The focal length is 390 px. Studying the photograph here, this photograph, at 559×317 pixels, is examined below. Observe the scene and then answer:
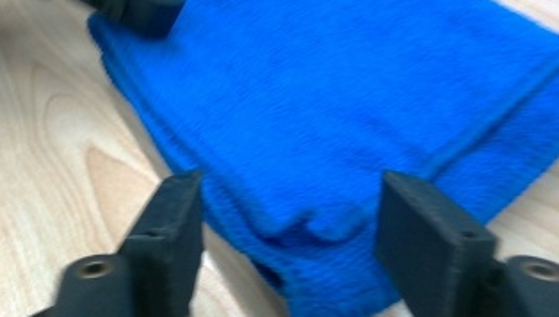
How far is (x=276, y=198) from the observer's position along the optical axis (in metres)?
0.12

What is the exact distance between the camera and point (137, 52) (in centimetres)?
16.1

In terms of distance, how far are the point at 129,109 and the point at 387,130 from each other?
0.11m

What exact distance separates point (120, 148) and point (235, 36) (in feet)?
0.23

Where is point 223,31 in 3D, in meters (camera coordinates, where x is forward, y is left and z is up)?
(0.170, 0.025, 0.056)

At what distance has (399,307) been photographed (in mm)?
119

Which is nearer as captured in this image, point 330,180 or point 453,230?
point 453,230

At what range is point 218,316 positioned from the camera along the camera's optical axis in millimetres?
118

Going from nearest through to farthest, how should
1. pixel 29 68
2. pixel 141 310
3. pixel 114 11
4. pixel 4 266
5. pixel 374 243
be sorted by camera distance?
pixel 141 310
pixel 374 243
pixel 4 266
pixel 114 11
pixel 29 68

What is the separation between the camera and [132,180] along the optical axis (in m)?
0.15

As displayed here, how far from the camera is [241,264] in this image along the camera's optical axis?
0.418ft

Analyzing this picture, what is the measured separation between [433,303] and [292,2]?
14.6 centimetres

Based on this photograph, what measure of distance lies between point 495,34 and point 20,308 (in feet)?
0.64

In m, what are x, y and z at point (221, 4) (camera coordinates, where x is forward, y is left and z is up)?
(0.176, 0.026, 0.069)

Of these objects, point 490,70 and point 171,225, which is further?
point 490,70

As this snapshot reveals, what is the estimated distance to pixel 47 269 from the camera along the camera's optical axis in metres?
0.13

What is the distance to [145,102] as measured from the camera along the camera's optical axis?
15.1 cm

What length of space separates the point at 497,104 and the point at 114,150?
0.14 metres

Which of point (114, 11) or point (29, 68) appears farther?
point (29, 68)

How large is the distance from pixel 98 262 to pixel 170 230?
0.01m

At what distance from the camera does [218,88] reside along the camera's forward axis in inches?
6.13

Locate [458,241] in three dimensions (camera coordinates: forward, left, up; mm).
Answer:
(67, -30, -14)

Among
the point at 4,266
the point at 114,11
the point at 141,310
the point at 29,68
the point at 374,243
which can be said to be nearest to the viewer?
the point at 141,310
